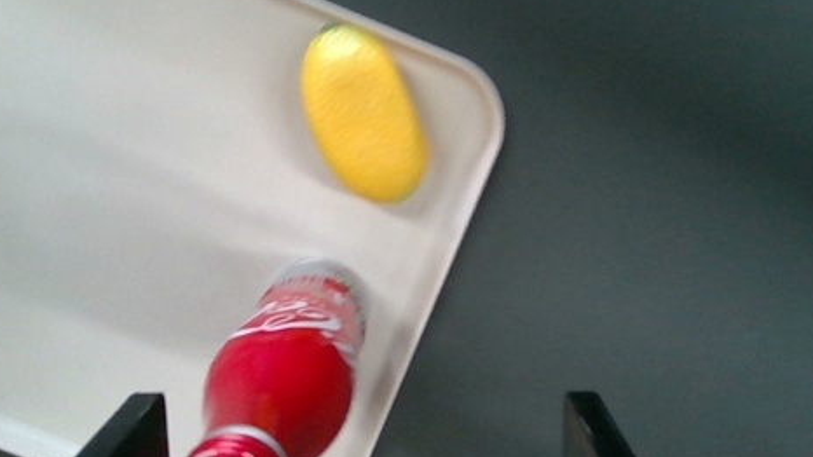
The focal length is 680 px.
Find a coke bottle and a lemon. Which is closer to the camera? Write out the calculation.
Coke bottle: pixel (274, 400), depth ≈ 20.8 cm
Lemon: pixel (363, 112), depth ≈ 29.2 cm
Comparison: 20.8 < 29.2
Closer: coke bottle
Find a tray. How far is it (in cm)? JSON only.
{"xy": [42, 136], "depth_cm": 33.7}
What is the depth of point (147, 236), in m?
0.342
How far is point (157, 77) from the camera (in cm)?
33.6
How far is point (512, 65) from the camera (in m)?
0.339
